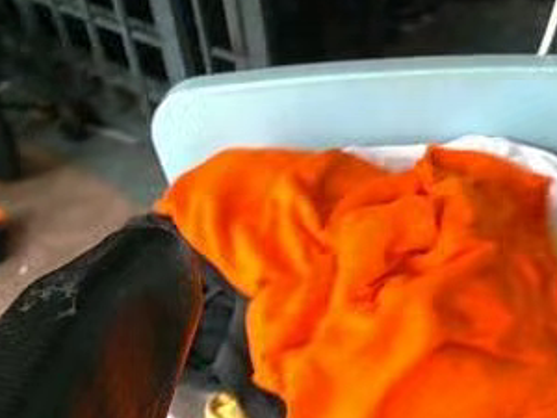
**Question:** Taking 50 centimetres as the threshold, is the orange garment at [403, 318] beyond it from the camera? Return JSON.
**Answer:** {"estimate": false}

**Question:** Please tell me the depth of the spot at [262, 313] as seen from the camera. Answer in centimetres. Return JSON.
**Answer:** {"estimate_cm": 36}

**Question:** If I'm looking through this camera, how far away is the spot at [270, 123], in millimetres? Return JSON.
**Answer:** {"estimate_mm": 561}

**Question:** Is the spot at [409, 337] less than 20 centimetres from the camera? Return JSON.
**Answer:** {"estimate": false}

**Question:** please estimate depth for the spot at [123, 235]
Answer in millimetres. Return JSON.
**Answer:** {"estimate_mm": 94}

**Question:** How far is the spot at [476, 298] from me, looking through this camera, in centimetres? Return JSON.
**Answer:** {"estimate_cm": 33}

